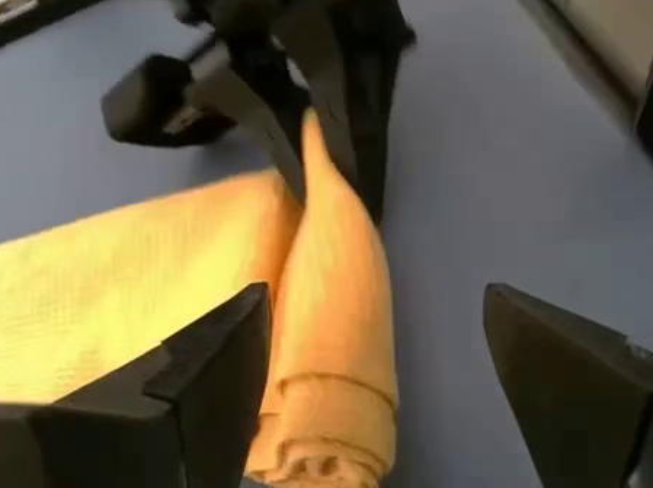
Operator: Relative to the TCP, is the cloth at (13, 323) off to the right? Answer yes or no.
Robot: No
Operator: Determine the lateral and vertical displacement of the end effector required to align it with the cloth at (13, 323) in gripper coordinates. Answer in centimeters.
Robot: Left 16.7cm; down 6.4cm
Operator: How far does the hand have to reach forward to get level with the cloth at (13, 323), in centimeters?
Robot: About 10.0cm
